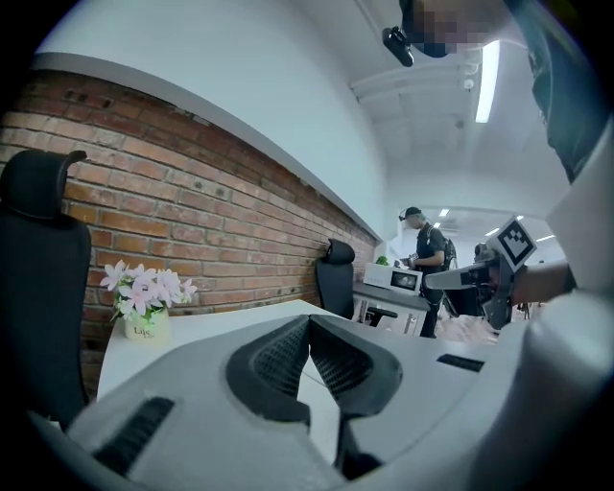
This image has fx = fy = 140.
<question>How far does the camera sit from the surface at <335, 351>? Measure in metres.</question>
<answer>0.075 m from the camera.</answer>
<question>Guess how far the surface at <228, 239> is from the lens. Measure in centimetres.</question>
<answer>I'd say 54.1 cm.</answer>
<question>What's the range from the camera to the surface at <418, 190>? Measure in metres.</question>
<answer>Approximately 2.142 m.</answer>
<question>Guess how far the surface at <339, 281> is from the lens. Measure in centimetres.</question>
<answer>Estimated at 103.8 cm.</answer>
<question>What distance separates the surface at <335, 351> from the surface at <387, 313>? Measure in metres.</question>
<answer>I get 1.249 m.</answer>
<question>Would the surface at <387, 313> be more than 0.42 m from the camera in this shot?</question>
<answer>yep</answer>
